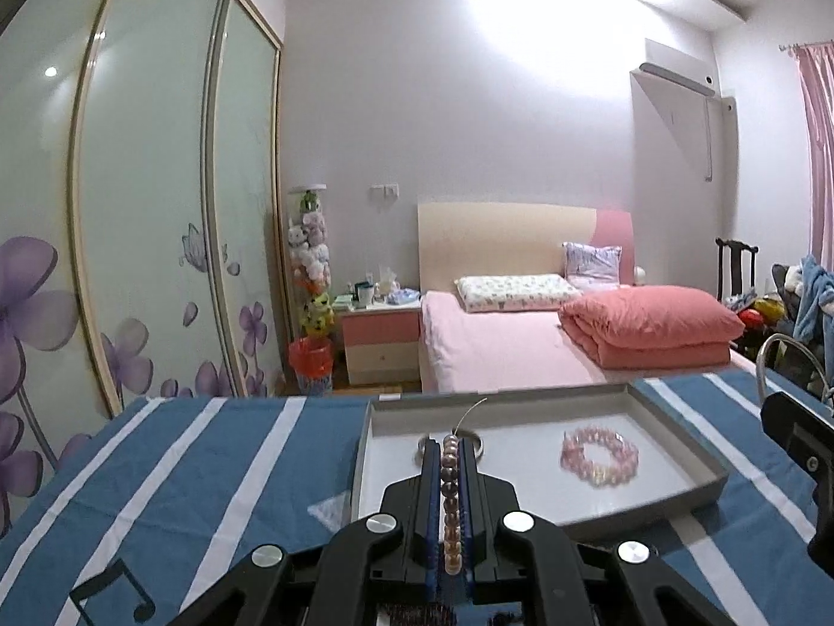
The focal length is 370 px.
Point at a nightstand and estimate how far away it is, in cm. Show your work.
Position in the image: (381, 337)
Endpoints: (379, 303), (383, 383)
Apparent size = sqrt((383 - 379)**2 + (383 - 303)**2) = 80 px
Real size ~ 46.3 cm
Distance from the camera = focal length * real size / apparent size = 370 * 46.3 / 80 = 214.1 cm
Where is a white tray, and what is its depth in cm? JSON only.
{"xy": [521, 426], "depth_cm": 40.8}
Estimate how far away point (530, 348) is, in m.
1.46
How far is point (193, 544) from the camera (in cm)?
22.7
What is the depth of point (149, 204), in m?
0.82
